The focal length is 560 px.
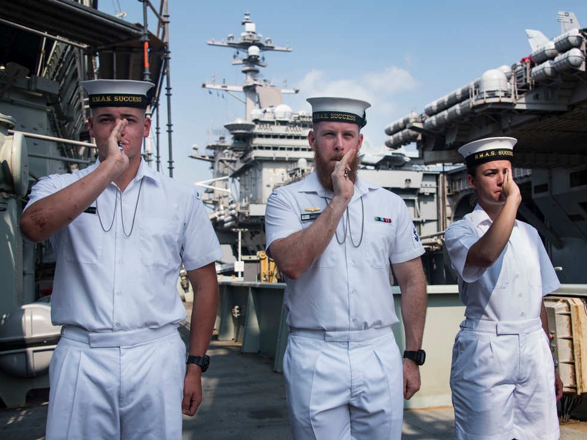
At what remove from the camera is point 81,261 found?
223cm

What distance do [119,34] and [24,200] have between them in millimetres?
2988

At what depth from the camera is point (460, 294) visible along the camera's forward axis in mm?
3197

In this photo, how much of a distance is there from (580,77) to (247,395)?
48.5ft

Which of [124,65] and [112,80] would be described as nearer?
[112,80]

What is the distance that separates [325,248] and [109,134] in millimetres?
1022

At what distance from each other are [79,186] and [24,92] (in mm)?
8514

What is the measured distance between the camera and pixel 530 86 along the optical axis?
1787 cm

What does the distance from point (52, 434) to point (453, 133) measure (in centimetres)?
2230

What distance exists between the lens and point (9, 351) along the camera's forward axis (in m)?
5.44

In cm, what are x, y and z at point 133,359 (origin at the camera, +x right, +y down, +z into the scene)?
(-62, 54, 218)

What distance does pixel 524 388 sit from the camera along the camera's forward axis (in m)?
2.88

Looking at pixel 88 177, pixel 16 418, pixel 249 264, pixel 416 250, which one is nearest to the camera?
pixel 88 177

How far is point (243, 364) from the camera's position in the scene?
7951 mm

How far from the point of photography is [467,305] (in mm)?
3127

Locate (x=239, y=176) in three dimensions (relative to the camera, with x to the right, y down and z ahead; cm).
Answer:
(-480, -385, 4939)

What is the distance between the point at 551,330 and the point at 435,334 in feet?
4.05

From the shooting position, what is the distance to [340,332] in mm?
2437

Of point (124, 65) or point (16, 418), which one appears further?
point (124, 65)

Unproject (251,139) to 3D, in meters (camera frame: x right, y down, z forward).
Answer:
(-3.33, -6.31, 44.01)

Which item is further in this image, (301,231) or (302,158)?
(302,158)

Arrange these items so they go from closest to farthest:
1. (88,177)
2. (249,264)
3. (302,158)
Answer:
(88,177), (249,264), (302,158)

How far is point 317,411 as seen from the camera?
234 cm
